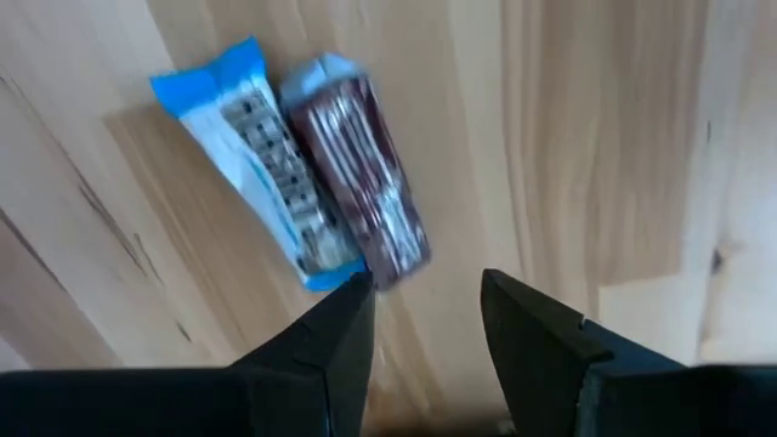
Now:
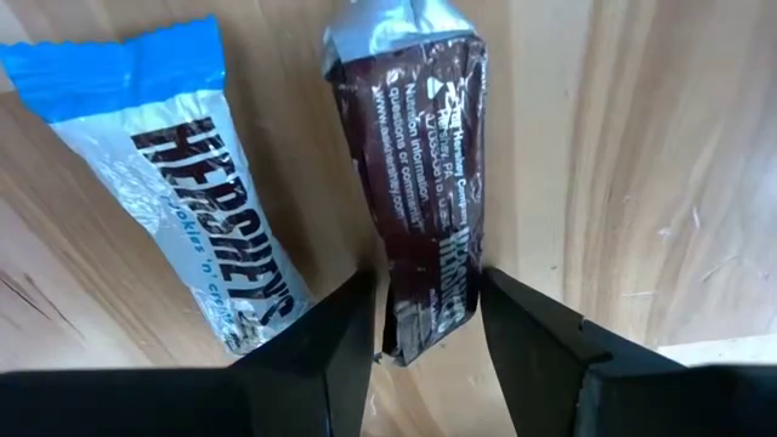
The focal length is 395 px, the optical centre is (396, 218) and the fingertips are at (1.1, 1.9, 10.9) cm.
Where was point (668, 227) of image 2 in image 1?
[581, 183]
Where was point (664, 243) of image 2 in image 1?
[582, 194]
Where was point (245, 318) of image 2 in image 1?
[308, 236]
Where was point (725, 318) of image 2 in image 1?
[642, 256]
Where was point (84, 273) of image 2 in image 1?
[177, 235]
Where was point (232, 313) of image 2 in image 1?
[297, 236]
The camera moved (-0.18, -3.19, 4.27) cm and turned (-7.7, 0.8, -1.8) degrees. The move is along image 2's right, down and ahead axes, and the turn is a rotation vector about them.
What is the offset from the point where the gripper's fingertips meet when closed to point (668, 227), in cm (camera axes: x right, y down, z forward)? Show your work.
Same point in image 1: (581, 183)
Lens distortion: small
With the camera's turn undone = (581, 183) rotated by (7.7, -0.8, 1.8) degrees = (580, 135)
Parallax in y = 135 - 227 = -92 px
Pixels from centre = 135 - 218 = -83 px
Depth = (focal length * move down - pixels from centre * move ahead) / parallax = (395 * (-3.19) - (-83) * 4.27) / (-92) = (-1260.05 - (-354.41)) / (-92) = -905.64 / (-92) = 9.8 cm
Right of the camera = (x - centre x) * depth / focal length = (668 - 396) * 9.8 / 395 = 6.7 cm
Down from the camera = (y - centre y) * depth / focal length = (227 - 218) * 9.8 / 395 = 0.2 cm
Offset = (right, down, depth) - fingertips = (6.7, 0.2, 9.8) - (1.1, 1.9, 10.9) = (5.6, -1.7, -1.1) cm
Between the fingers? no
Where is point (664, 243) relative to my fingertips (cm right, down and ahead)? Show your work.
Same point in image 1: (582, 194)
Lens distortion: small
With the camera's turn undone = (582, 194) rotated by (7.7, -0.8, 1.8) degrees = (580, 146)
Parallax in y = 146 - 243 = -97 px
Pixels from centre = 146 - 218 = -72 px
Depth = (focal length * move down - pixels from centre * move ahead) / parallax = (395 * (-3.19) - (-72) * 4.27) / (-97) = (-1260.05 - (-307.44)) / (-97) = -952.61 / (-97) = 9.8 cm
Right of the camera = (x - centre x) * depth / focal length = (664 - 396) * 9.8 / 395 = 6.6 cm
Down from the camera = (y - centre y) * depth / focal length = (243 - 218) * 9.8 / 395 = 0.6 cm
Offset = (right, down, depth) - fingertips = (6.6, 0.6, 9.8) - (1.1, 1.9, 10.9) = (5.5, -1.3, -1.1) cm
Between the fingers? no
